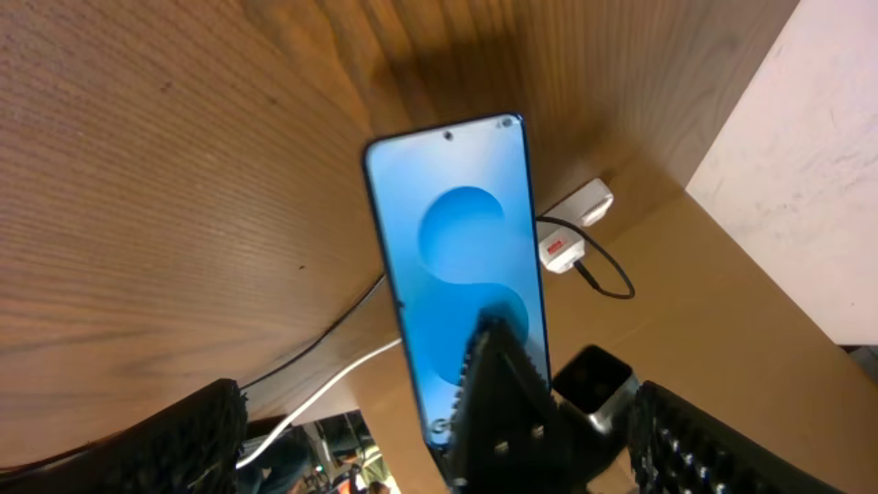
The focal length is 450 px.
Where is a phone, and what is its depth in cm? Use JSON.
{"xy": [446, 172], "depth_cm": 18.6}
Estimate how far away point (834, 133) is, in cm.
46.2
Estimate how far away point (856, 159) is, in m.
0.460
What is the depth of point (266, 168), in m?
0.206
